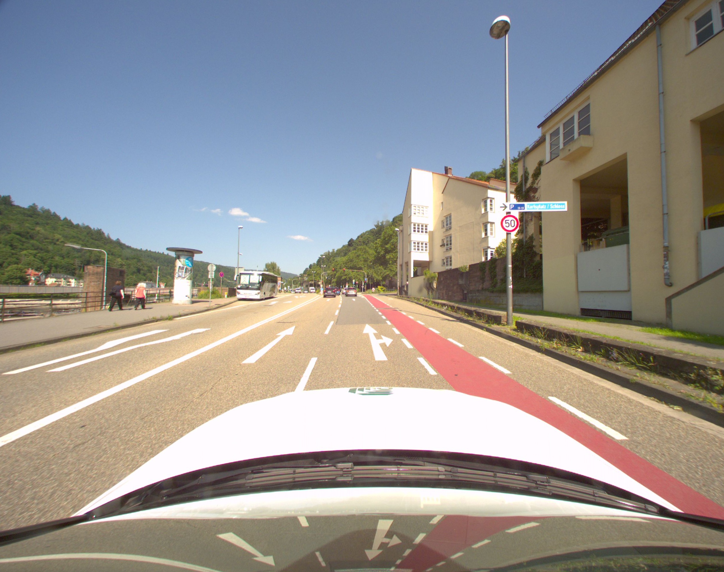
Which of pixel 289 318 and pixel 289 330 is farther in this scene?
pixel 289 318

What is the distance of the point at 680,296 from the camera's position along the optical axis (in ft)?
23.2

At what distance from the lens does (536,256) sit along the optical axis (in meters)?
15.2

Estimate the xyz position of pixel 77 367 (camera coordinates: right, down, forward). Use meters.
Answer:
(-5.78, 1.64, 5.40)

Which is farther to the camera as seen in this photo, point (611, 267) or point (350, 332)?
point (611, 267)

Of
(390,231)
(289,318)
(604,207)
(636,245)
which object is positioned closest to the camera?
(636,245)

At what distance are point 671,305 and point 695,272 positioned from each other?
1.31 meters

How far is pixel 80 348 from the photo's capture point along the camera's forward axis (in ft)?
23.9

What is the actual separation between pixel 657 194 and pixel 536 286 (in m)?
6.08

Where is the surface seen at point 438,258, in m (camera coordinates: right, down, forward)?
(10.42, -3.70, 39.52)

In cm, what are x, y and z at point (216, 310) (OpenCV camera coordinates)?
(-1056, 180, 1898)

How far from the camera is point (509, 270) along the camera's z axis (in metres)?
17.2

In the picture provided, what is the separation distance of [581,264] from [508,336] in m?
6.53

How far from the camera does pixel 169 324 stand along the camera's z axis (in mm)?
11739

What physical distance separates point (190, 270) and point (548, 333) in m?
23.7

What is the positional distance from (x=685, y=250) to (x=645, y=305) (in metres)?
1.96

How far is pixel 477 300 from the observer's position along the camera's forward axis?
19906 mm

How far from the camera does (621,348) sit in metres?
4.57

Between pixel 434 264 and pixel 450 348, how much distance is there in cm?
3512

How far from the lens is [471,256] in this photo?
3126 centimetres

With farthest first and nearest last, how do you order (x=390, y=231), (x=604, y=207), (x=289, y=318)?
(x=390, y=231) → (x=604, y=207) → (x=289, y=318)

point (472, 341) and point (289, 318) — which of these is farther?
point (289, 318)

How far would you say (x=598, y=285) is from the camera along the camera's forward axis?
10.3 m
